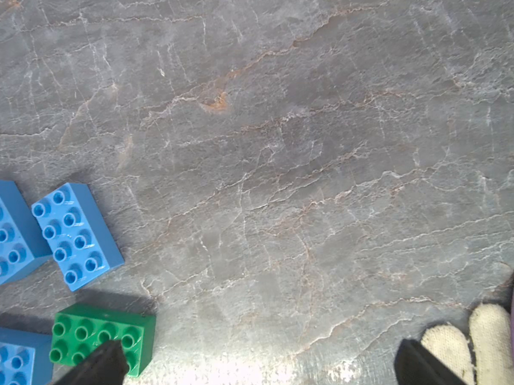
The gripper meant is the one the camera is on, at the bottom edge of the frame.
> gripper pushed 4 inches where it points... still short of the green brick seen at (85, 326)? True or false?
false
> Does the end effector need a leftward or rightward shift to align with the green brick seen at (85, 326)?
left
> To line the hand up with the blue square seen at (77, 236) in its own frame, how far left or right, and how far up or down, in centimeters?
left: 12.2 centimeters / down: 2.1 centimeters
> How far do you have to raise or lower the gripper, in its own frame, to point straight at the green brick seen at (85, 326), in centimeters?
down: 7.1 centimeters
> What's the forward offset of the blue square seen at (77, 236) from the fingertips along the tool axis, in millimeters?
97 millimeters
